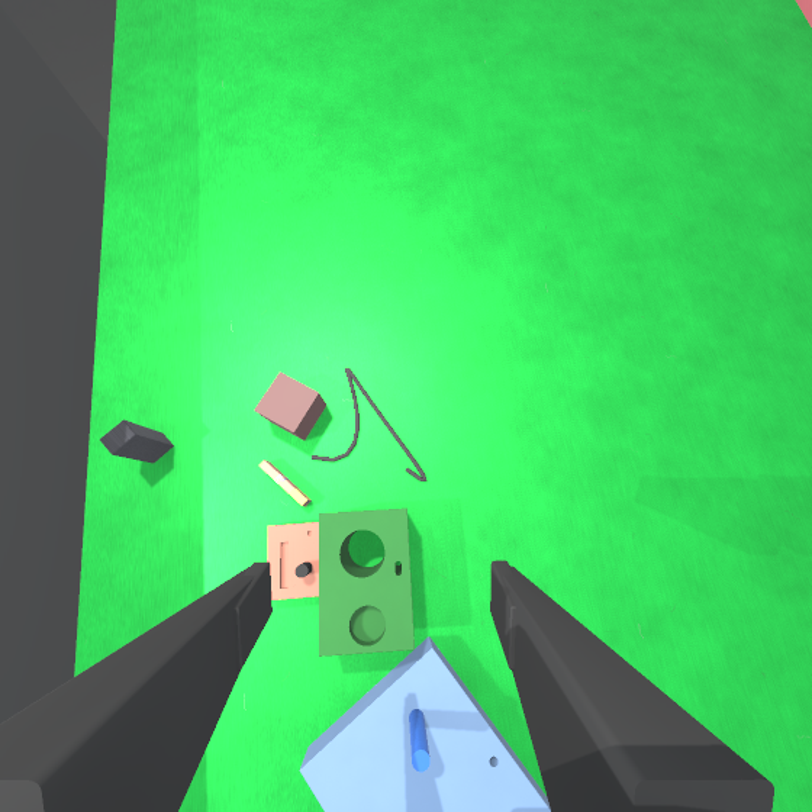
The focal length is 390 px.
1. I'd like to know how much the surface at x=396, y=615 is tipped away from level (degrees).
0°.
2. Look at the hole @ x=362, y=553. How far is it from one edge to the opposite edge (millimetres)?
40 millimeters.
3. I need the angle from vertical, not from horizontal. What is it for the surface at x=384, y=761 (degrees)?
90°.
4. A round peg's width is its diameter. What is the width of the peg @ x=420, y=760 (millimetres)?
13 millimeters.
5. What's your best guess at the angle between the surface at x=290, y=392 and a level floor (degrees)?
0°.
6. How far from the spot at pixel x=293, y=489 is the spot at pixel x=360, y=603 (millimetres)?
133 millimeters.
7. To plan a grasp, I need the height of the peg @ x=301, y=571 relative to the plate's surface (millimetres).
21 millimeters.
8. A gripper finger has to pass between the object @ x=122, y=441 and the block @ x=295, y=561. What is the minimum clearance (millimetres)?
145 millimeters.
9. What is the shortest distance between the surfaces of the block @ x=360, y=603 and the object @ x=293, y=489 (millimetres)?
25 millimeters.
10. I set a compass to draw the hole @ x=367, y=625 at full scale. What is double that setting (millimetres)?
31 millimeters.
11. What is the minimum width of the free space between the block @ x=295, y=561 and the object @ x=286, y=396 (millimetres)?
88 millimeters.
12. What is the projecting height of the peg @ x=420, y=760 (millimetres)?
61 millimeters.
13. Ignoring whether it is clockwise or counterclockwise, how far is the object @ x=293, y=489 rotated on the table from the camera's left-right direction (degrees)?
40°.
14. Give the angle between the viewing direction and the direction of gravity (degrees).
15°.
